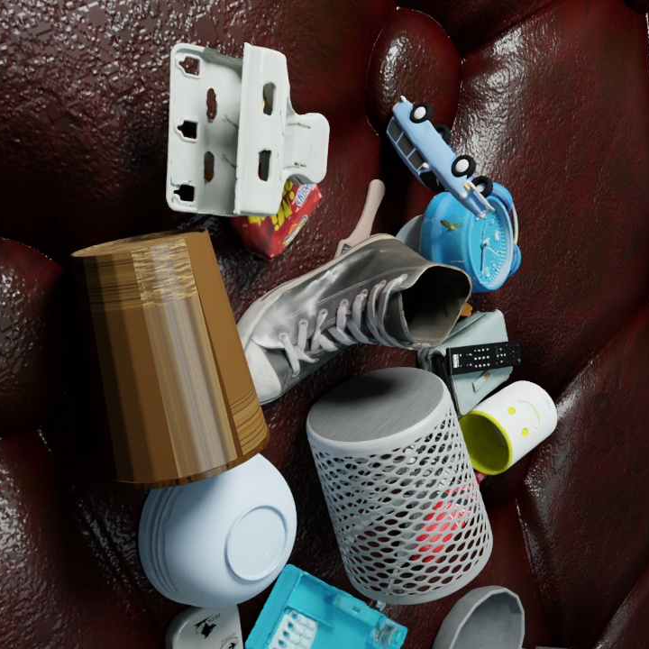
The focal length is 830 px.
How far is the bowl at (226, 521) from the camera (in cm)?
72.7
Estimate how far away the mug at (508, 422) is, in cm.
101.3
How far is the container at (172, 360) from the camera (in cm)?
62.8
